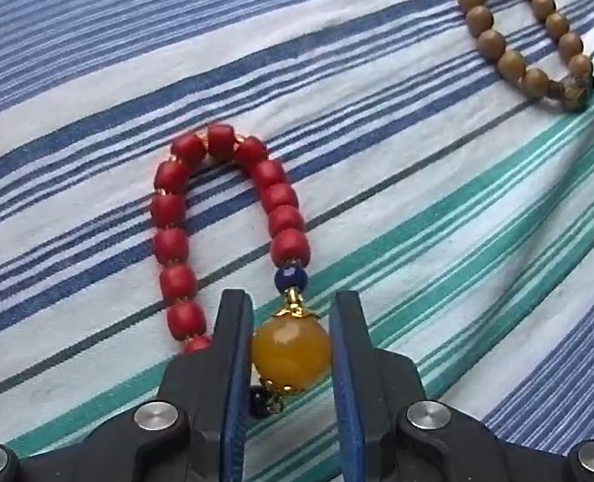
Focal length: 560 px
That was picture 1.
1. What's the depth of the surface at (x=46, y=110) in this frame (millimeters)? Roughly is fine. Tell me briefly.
Approximately 153 mm.
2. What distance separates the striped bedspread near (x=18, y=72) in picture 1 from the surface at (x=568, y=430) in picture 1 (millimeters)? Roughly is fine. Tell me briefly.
About 207 mm.
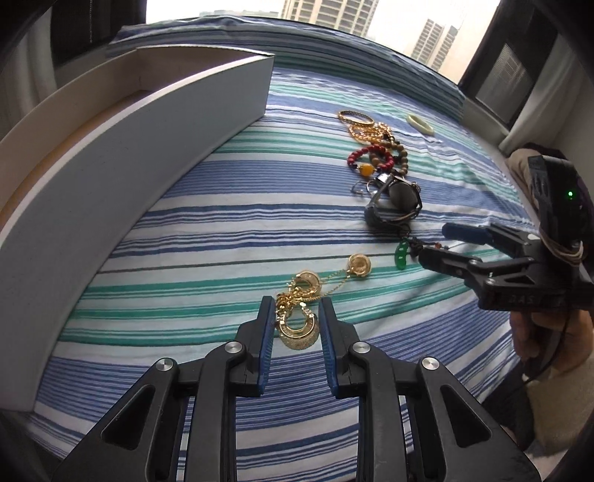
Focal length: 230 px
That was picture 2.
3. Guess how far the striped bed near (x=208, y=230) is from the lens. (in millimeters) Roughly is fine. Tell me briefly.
Depth: 189 mm.
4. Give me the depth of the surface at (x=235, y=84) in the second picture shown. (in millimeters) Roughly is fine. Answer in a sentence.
I'd say 197 mm.
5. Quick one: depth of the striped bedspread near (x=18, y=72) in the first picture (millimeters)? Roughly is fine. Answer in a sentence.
I'd estimate 154 mm.
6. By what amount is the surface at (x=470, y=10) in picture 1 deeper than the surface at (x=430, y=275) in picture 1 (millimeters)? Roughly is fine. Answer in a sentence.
My estimate is 42 mm.
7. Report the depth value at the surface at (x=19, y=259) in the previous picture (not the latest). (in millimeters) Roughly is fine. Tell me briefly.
Maybe 137 mm.
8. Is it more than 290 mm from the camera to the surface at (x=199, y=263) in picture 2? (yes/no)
no
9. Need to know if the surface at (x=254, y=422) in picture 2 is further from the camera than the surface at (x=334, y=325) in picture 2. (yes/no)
yes
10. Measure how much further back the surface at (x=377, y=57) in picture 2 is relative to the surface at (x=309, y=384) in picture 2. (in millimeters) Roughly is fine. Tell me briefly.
About 323 mm.
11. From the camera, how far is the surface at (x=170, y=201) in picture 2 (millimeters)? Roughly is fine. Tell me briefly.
Roughly 195 mm from the viewpoint.
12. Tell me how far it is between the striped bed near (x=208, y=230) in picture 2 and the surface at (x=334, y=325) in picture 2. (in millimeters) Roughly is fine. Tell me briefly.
About 140 mm, straight-line.
